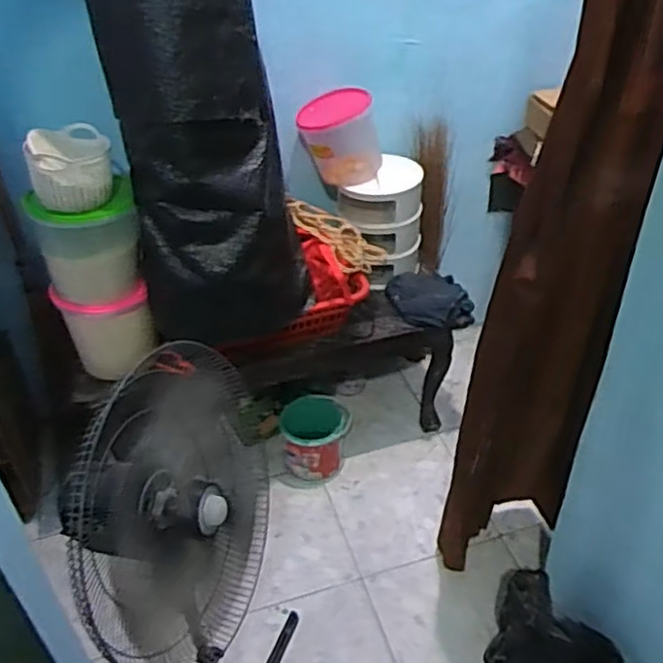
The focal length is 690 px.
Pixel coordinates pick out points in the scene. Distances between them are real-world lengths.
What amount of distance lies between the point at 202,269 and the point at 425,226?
92.8 centimetres

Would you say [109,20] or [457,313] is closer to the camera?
[109,20]

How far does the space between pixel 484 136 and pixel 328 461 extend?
1.090 meters

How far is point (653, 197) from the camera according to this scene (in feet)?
3.476

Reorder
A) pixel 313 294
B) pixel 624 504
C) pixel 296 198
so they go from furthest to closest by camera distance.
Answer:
pixel 296 198, pixel 313 294, pixel 624 504

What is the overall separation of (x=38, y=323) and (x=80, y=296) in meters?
0.296

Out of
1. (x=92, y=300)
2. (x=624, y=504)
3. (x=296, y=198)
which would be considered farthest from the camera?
(x=296, y=198)

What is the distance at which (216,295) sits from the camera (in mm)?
1533

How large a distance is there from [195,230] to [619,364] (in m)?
0.898

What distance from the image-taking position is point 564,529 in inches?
58.99

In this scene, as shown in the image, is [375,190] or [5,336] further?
[375,190]

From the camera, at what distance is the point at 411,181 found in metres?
1.921

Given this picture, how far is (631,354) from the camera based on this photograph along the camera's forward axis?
3.826ft

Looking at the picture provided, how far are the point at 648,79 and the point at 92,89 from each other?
1.266 meters

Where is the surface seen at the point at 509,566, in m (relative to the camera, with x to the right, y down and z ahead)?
(0.449, 0.595, 1.750)

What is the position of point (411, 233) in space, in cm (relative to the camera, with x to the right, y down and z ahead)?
(22.5, -27.8, 196.7)

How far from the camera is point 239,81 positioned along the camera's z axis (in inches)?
55.35

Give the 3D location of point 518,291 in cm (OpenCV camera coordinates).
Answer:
(31.7, -6.7, 117.6)

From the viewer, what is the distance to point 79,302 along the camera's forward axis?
158.8 centimetres

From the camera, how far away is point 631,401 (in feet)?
3.902

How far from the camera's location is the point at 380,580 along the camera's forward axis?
1.778 meters

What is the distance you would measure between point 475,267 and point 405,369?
40.8cm

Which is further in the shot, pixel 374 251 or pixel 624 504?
pixel 374 251
